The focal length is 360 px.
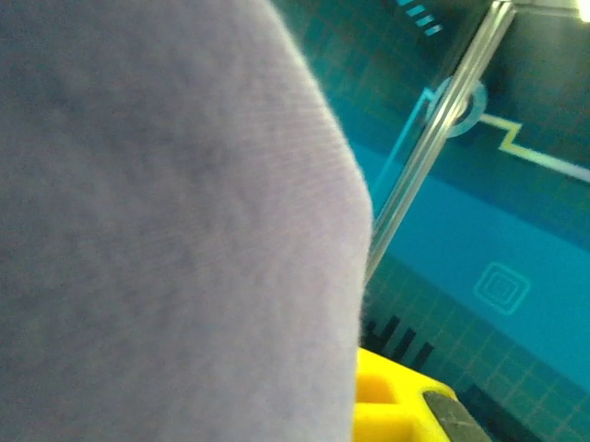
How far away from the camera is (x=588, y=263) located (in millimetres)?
553

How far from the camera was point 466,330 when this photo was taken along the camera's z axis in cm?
67.5

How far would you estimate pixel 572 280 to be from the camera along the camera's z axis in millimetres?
565

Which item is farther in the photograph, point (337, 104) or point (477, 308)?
point (477, 308)

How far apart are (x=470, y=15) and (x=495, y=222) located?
1.244 feet

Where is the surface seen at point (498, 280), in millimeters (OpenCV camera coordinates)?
(367, 108, 643)

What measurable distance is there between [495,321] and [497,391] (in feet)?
0.401

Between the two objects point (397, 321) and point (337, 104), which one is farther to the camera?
point (397, 321)

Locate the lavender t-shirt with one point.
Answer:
(167, 231)

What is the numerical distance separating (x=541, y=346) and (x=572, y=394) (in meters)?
0.075

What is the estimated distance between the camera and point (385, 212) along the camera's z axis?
0.777m

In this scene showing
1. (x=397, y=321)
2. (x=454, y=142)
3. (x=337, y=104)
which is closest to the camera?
(x=337, y=104)

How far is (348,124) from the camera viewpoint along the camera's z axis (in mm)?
602

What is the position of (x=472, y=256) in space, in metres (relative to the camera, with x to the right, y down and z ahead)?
(0.337, 0.068, 0.677)

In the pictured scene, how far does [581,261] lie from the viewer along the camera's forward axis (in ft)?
1.834

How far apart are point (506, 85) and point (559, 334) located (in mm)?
444

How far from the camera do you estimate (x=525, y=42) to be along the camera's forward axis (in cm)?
63.9

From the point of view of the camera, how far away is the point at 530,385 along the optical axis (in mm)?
596
